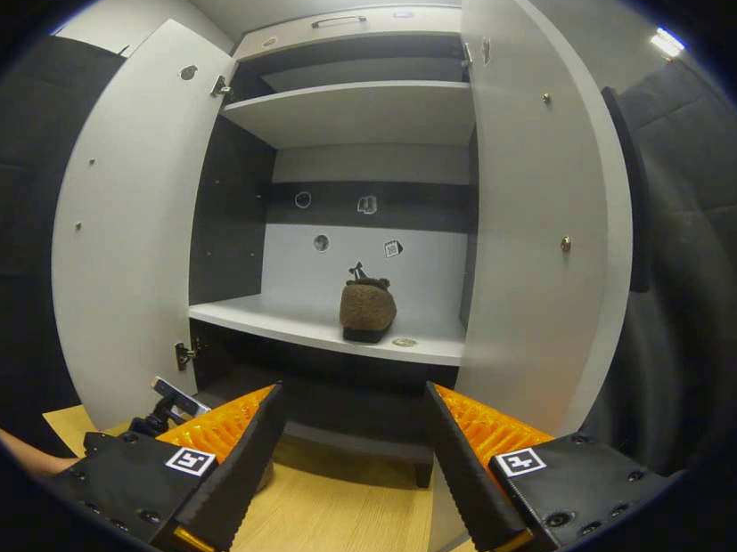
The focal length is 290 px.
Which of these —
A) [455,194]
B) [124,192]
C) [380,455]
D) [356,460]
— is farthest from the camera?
[455,194]

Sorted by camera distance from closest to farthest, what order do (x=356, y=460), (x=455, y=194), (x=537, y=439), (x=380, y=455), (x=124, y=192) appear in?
(x=537, y=439)
(x=124, y=192)
(x=380, y=455)
(x=356, y=460)
(x=455, y=194)

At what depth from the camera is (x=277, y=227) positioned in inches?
26.34

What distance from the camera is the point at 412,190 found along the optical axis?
603 millimetres

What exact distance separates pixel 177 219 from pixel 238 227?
18.2cm

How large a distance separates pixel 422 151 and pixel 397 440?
0.659 meters

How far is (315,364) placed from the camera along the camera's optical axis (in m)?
0.634

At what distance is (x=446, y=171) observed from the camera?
583 millimetres

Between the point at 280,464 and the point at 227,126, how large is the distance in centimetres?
74.0

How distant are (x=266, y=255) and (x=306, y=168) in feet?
0.871

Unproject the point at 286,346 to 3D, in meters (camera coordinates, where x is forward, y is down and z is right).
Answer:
(0.641, 0.192, -0.194)

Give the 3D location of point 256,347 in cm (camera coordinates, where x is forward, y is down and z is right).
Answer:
(64.6, 20.3, -27.5)

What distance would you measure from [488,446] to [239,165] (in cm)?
63.4

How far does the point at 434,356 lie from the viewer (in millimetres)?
335

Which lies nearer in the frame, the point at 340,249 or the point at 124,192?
the point at 124,192

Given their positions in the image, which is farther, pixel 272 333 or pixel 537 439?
pixel 272 333

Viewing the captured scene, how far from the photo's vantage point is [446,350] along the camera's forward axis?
353mm

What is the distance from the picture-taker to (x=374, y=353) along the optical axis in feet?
1.157

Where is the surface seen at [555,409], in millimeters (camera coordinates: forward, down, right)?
(94, 68, 85)

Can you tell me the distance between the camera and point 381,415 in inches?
18.25

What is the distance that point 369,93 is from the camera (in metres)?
0.375

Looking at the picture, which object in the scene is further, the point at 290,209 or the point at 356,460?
the point at 290,209

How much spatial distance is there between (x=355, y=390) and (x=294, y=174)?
1.931 feet
